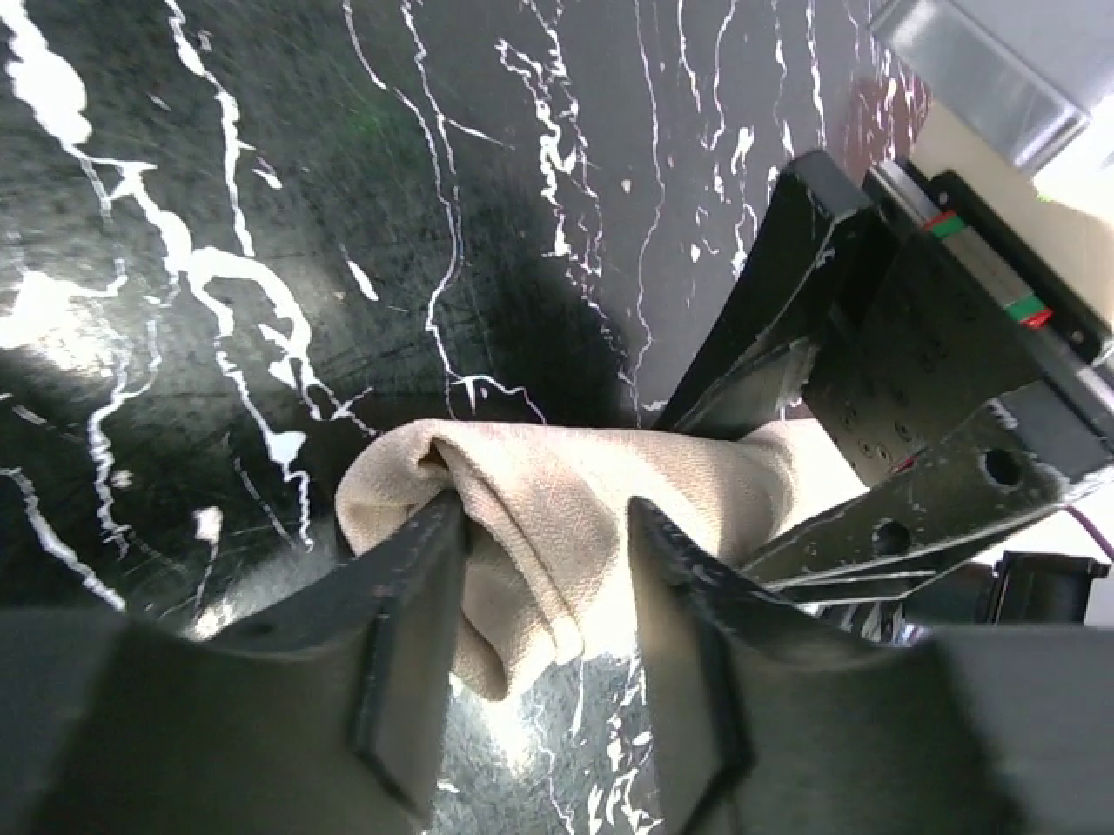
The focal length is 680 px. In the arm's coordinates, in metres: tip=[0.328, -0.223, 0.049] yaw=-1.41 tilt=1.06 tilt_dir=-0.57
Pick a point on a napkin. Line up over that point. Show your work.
Napkin: pixel (557, 496)
Spot straight below the gripper: (550, 511)
Gap right in the picture ≈ 0.000 m
Gap up in the picture ≈ 0.003 m
Picture right, in the arm's axes = (cos(yaw), sin(yaw)) = (cos(-1.41), sin(-1.41)) = (0.160, -0.987)
Picture up, in the arm's axes = (-sin(yaw), cos(yaw)) = (0.987, 0.160)
Move = gap right × picture right + gap up × picture up = 0.000 × (0.160, -0.987) + 0.003 × (0.987, 0.160) = (0.003, 0.000) m
Goal = tip + move = (0.328, -0.223) + (0.003, 0.000) = (0.331, -0.223) m
Length of the move = √(0.003² + 0.000²) = 0.003 m
Already lined up (within 0.02 m)? 0.003 < 0.02, so yes
